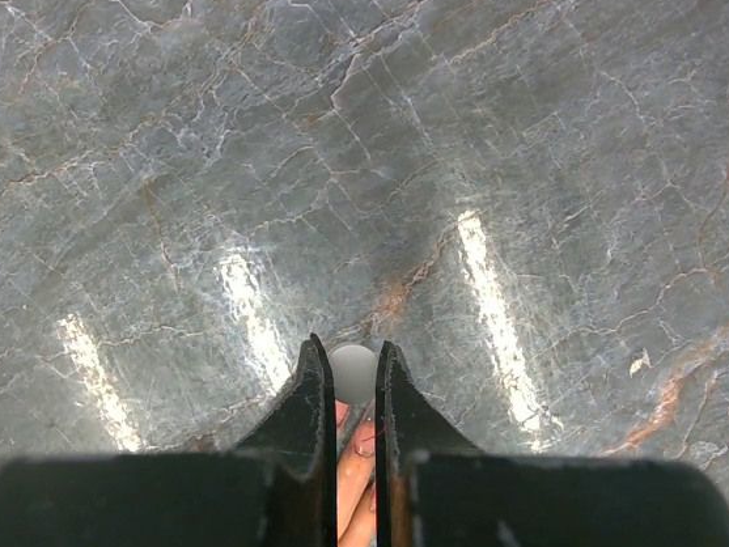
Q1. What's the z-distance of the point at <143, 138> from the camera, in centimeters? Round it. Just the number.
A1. 19

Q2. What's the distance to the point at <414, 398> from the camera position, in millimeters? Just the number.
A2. 101

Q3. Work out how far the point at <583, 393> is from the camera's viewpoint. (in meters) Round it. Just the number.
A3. 0.20

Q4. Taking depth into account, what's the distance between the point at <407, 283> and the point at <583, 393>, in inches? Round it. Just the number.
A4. 3

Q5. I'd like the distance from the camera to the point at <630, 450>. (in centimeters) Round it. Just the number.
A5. 20

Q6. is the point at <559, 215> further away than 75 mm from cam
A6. yes

